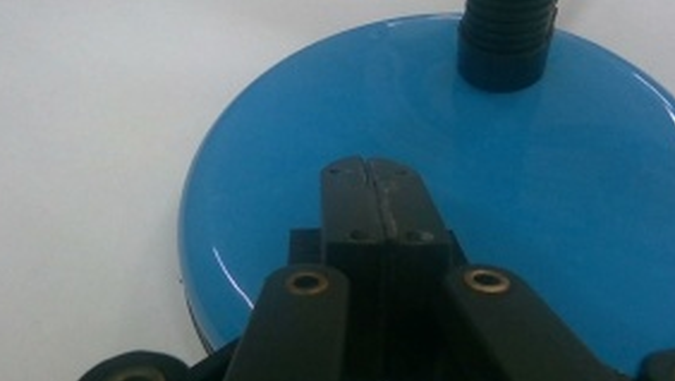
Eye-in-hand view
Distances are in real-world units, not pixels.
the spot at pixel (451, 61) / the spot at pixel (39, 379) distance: 140 mm.
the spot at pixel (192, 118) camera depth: 187 mm.
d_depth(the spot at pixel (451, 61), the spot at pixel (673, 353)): 91 mm.
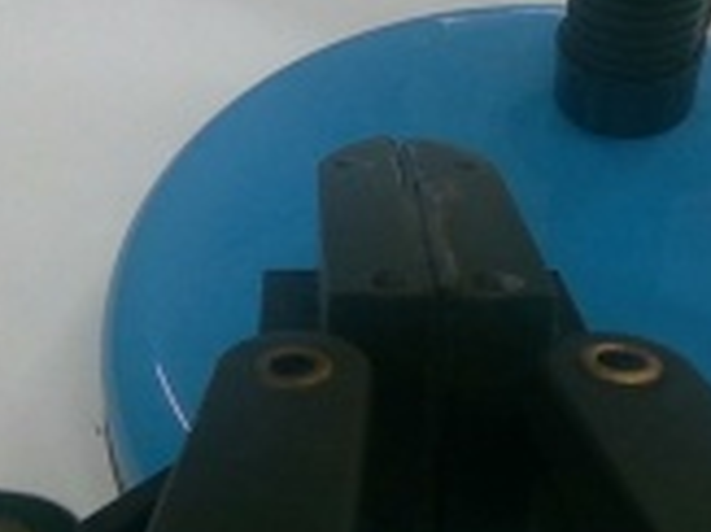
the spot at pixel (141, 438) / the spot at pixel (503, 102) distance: 86 mm.
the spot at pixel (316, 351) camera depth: 75 mm.
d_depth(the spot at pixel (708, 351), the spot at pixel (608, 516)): 73 mm.
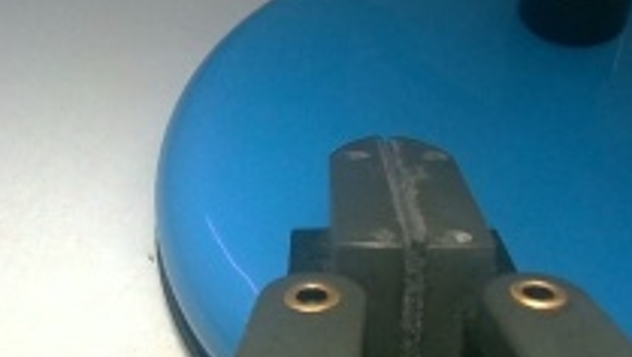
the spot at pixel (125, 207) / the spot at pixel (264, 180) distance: 45 mm.
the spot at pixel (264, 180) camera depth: 123 mm.
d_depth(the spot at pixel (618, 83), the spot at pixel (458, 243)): 57 mm.
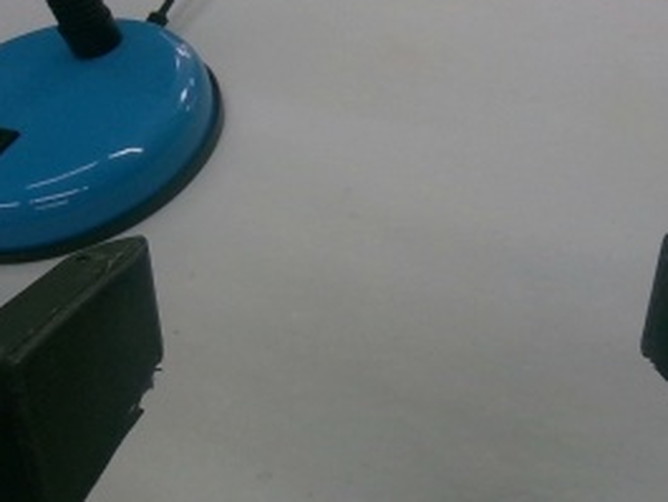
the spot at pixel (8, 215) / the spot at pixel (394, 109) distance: 159 mm.
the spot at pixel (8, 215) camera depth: 206 mm.
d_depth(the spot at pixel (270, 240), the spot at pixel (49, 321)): 136 mm.
